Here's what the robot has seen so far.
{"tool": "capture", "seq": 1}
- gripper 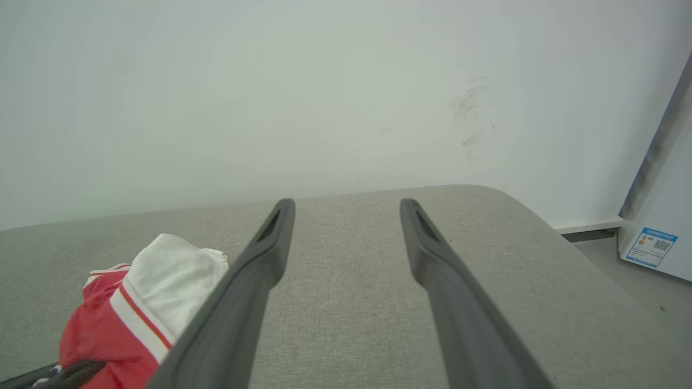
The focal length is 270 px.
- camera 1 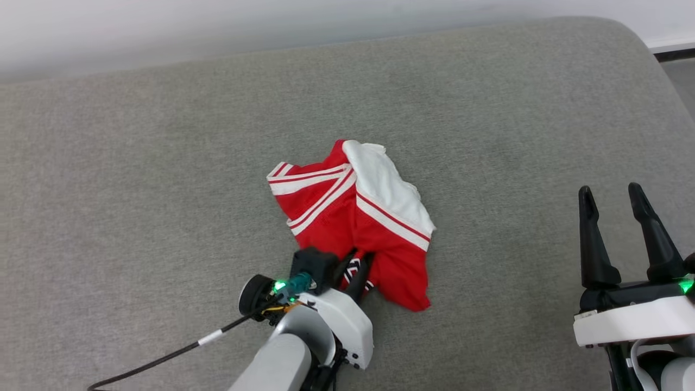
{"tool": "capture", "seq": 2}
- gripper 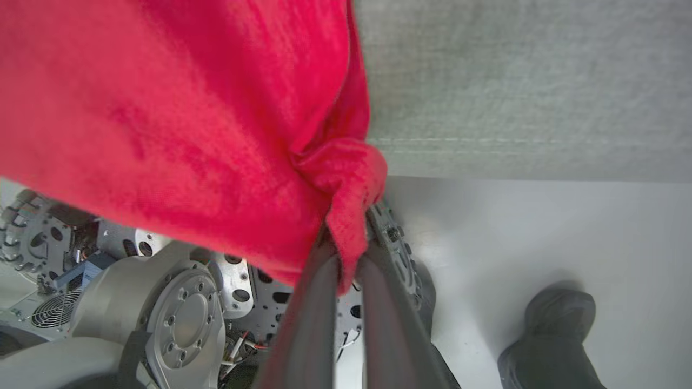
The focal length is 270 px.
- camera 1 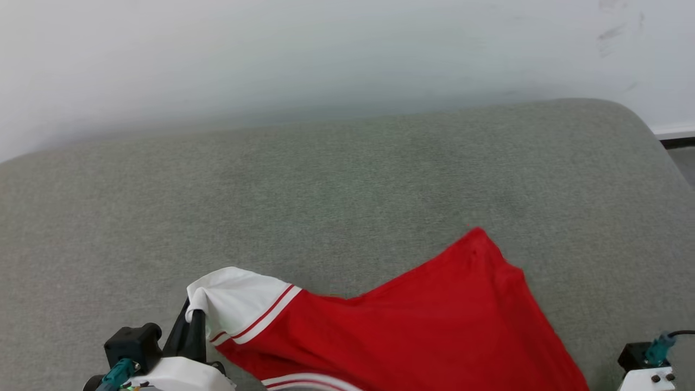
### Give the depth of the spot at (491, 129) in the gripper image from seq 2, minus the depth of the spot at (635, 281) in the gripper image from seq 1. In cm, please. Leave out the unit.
-49.4

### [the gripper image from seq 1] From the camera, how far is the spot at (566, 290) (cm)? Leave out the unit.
27.9

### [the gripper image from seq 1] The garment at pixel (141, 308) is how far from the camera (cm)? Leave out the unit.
19.9

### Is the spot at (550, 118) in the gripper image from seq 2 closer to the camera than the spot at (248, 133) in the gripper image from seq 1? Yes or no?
Yes.

